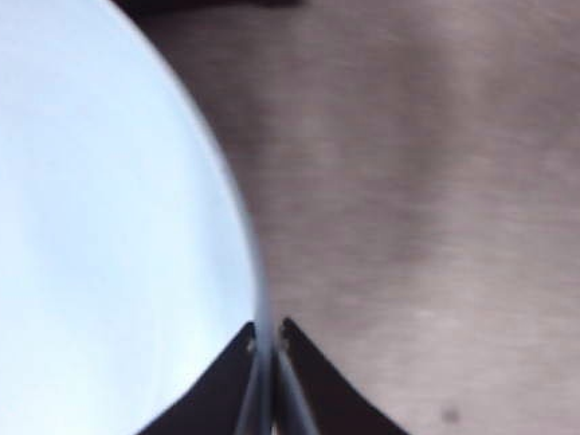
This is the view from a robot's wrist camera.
> Depth comparison between the surface at x=394, y=271 and the blue plate @ x=4, y=224: which is farther? Reply in plain English.
The more distant is the surface at x=394, y=271.
> Tell me the distance between the camera and the surface at x=430, y=35. Reply in plain English.
20.7 centimeters from the camera.
> depth of the surface at x=474, y=406
Reply in plain English.
20.9 centimeters from the camera.
> Which is the more distant of the surface at x=20, y=188 and the surface at x=430, y=126? Reply in plain English.
I'd go with the surface at x=430, y=126.
> What's the range from the camera to the surface at x=533, y=34? Reply in plain English.
19.7 centimeters.
> Estimate how far from the lens the surface at x=349, y=250 is. Reply in plain English.
I'd estimate 22.0 centimeters.
> Please determine how far apart the blue plate @ x=4, y=224 and the surface at x=349, y=250 are. Reply in plain English.
About 11.5 centimeters, straight-line.
> Could you tell me how far apart the surface at x=394, y=271 and the surface at x=430, y=35 really are? Reply in plain English.
Around 8.2 centimeters, point to point.
